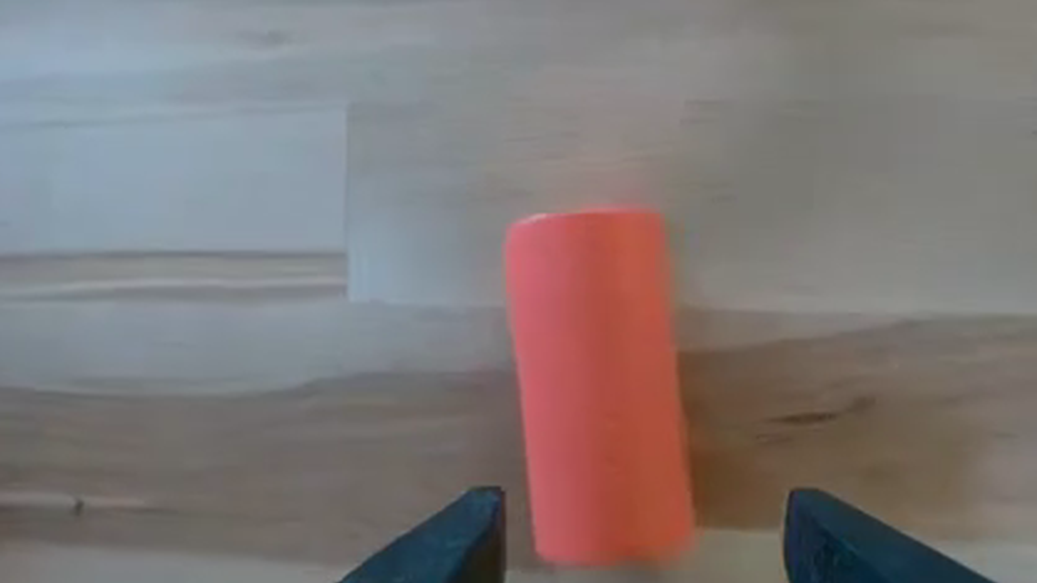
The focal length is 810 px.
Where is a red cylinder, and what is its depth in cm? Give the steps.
Position in the image: (584, 256)
Opposite edges: (580, 211), (615, 561)
Size in the image = sqrt((615 - 580)^2 + (561 - 211)^2) = 352 px
Physical size ≈ 6.1 cm
Depth = focal length * physical size / size in the image = 810 * 6.1 / 352 = 14.0 cm
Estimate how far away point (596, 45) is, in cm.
16.5
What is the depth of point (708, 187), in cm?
16.2
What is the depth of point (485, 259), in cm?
16.9
